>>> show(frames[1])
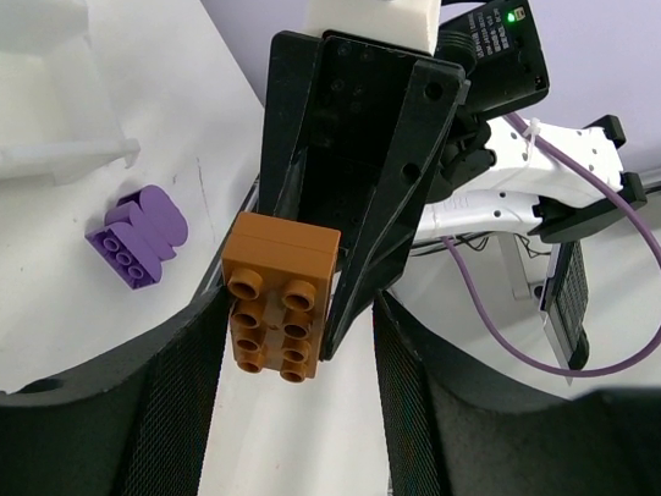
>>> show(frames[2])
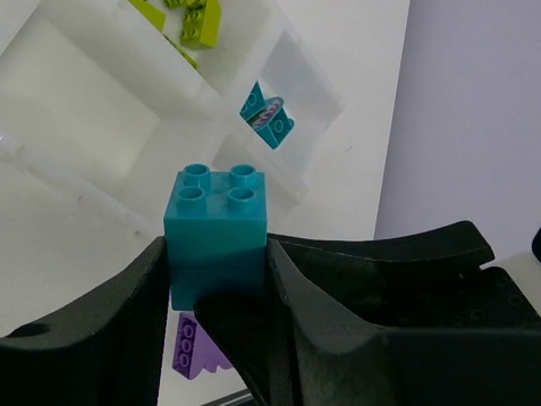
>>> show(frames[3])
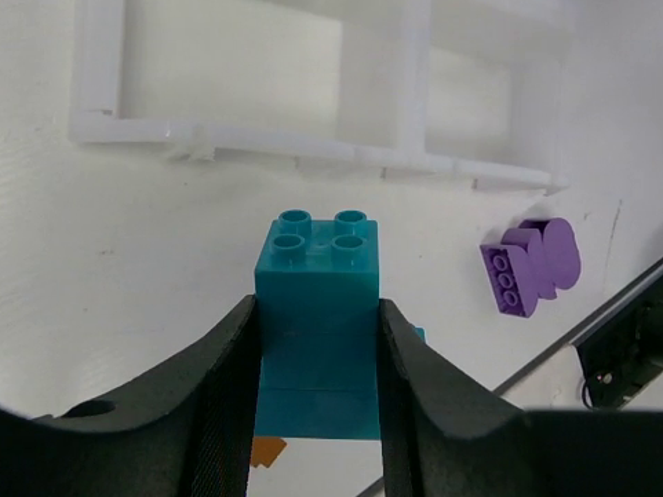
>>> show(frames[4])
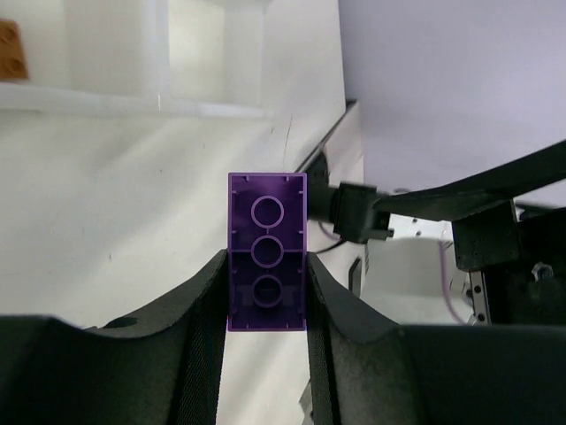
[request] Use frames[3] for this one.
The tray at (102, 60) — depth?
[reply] About 10.6in.
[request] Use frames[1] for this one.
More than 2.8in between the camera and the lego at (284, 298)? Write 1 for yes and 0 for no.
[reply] 1
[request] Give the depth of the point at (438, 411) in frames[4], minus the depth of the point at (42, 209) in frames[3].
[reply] -10.5in.
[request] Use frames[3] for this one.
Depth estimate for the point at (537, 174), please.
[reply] About 14.6in.
